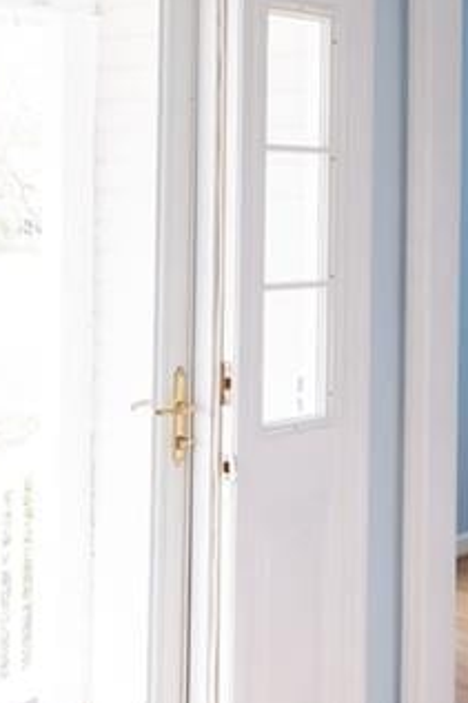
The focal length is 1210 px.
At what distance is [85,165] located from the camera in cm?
339

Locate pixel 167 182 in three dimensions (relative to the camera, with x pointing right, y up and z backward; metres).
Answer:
(-0.16, 0.39, -2.81)

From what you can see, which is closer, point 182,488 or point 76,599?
point 182,488

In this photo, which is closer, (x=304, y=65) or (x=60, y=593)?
(x=304, y=65)

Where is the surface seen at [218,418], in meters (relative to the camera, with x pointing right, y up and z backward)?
(-0.03, -0.15, -2.87)

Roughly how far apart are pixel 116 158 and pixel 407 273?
861 mm

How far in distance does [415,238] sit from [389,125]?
30cm

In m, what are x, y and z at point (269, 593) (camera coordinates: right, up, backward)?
(0.09, -0.56, -2.96)

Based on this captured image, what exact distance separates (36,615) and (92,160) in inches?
50.8

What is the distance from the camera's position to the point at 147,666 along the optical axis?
3.00m

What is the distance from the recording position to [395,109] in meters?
3.05

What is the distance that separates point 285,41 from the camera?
2819 mm

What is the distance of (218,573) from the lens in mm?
2915

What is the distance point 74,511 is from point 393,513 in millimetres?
930

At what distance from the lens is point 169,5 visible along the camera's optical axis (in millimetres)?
2751

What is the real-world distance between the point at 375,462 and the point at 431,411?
196 mm

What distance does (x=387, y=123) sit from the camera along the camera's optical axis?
303 cm

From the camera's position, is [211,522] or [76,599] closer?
[211,522]

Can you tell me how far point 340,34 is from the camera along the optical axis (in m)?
2.87

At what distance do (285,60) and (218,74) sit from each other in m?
0.18

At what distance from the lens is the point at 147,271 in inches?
117
